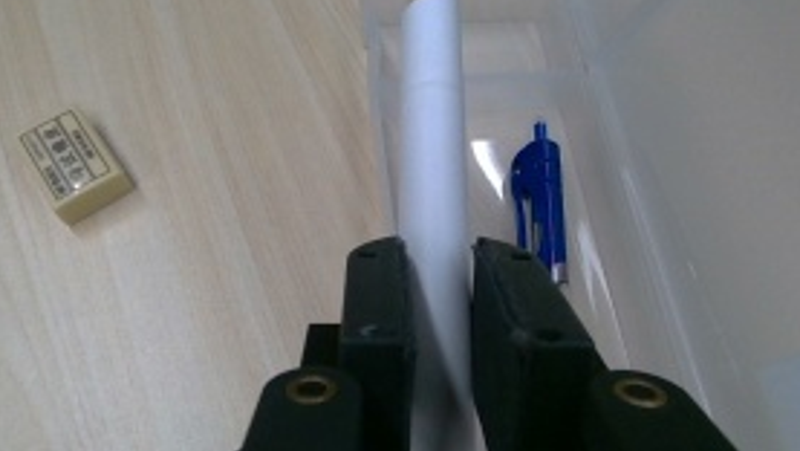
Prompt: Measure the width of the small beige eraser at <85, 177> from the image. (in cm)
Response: 2.1 centimeters, roughly.

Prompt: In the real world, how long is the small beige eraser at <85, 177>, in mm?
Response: close to 31 millimeters

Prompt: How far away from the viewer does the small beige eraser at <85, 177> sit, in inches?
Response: It's about 7.4 inches away.

